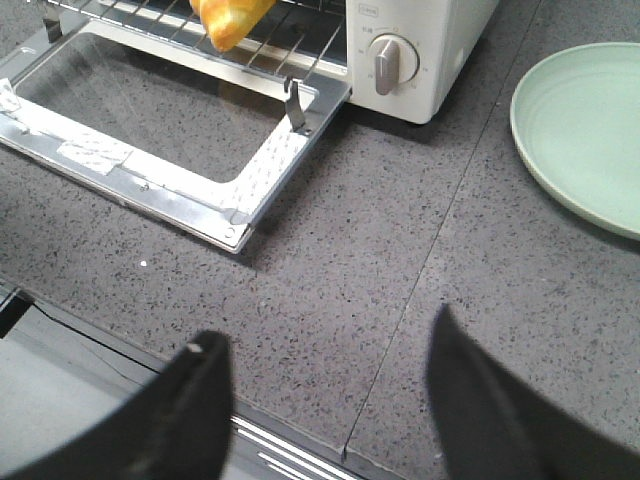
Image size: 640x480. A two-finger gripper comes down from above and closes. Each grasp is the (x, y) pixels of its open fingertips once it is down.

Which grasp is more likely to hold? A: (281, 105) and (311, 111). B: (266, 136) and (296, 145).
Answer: A

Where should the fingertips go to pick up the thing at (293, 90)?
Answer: [[274, 111], [313, 117]]

